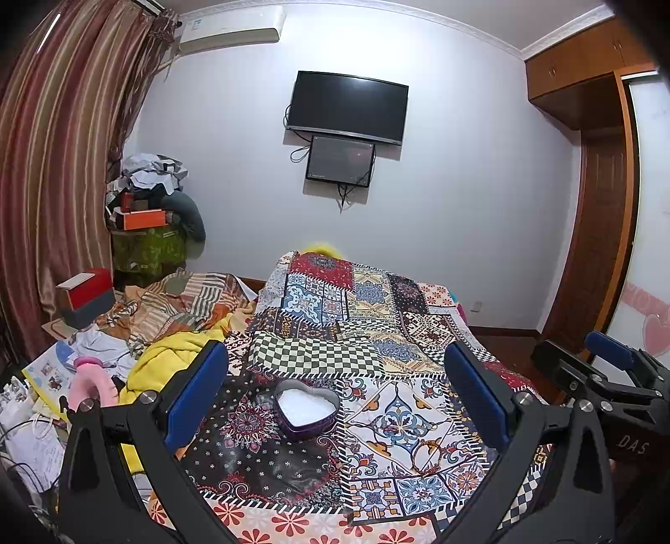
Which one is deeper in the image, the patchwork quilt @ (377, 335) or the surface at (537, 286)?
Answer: surface at (537, 286)
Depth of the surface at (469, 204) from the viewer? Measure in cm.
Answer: 160.3
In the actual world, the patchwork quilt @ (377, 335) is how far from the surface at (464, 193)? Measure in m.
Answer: 1.416
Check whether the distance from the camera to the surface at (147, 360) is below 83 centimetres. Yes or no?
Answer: Yes.
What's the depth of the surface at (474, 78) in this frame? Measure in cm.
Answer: 131.4
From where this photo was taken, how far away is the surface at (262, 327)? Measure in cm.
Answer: 64.0
